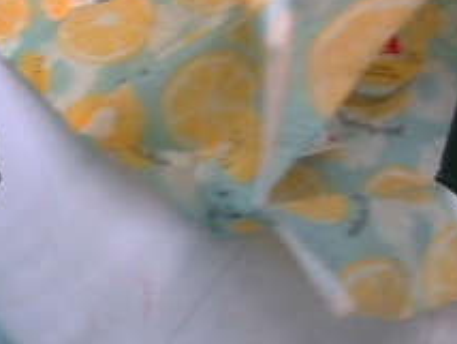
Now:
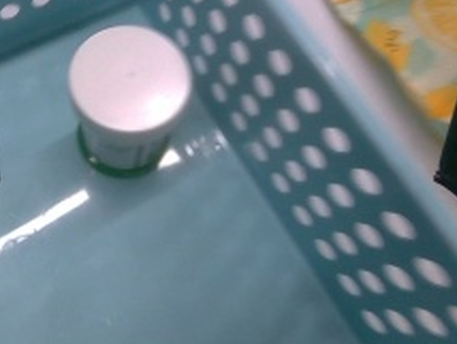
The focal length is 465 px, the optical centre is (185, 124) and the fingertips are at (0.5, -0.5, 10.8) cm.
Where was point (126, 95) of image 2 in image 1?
out of view
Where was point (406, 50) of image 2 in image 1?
[49, 73]
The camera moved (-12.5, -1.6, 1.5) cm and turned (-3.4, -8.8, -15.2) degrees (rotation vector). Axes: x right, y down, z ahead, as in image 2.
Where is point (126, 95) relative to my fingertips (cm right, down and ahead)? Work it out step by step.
Match in image 1: out of view, so can't triangulate
Depth ≈ 15.2 cm
Right of the camera = (x − centre x) × depth / focal length = (126 − 185) × 15.2 / 465 = -1.9 cm
Down from the camera = (y − centre y) × depth / focal length = (95 − 124) × 15.2 / 465 = -0.9 cm
From the fingertips = (right, down, depth) − fingertips = (-1.9, -0.9, 15.2) − (0.5, -0.5, 10.8) = (-2.4, -0.4, 4.4) cm
Between the fingers? no
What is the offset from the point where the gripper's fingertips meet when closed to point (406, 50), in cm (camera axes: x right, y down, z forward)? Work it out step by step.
Match in image 1: (49, 73)
Lens distortion: small
Without the rotation = (49, 73) rotated by (3.4, 8.8, 15.2) degrees = (143, 23)
Disparity in x = 143 − 406 = -263 px
Pixels from centre = 143 − 185 = -42 px
Depth = (focal length × move right − pixels from centre × move ahead) / disparity = (465 × (-12.5) − (-42) × 1.5) / (-263) = (-5812.5 − (-63)) / (-263) = -5749.5 / (-263) = 21.9 cm
Right of the camera = (x − centre x) × depth / focal length = (406 − 185) × 21.9 / 465 = 10.4 cm
Down from the camera = (y − centre y) × depth / focal length = (50 − 124) × 21.9 / 465 = -3.5 cm
From the fingertips = (right, down, depth) − fingertips = (10.4, -3.5, 21.9) − (0.5, -0.5, 10.8) = (9.9, -3.0, 11.1) cm
Between the fingers? no
